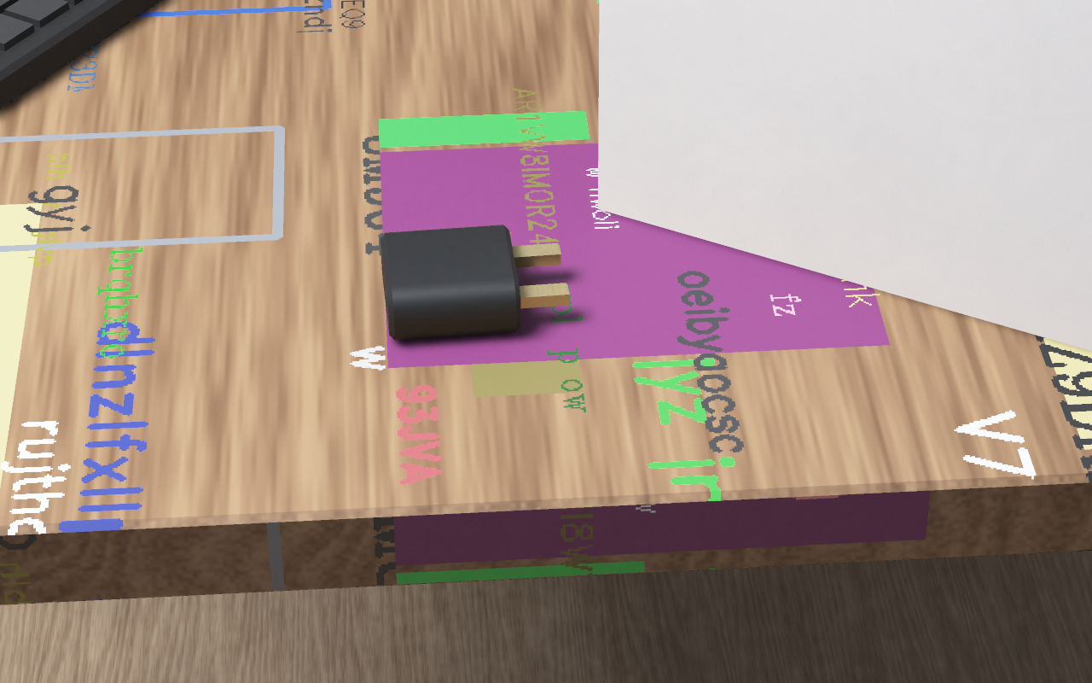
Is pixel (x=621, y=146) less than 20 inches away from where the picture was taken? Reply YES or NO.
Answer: NO.
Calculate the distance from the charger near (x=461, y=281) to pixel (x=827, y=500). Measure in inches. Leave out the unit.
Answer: 5.2
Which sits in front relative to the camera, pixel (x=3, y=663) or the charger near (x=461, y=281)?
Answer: charger near (x=461, y=281)
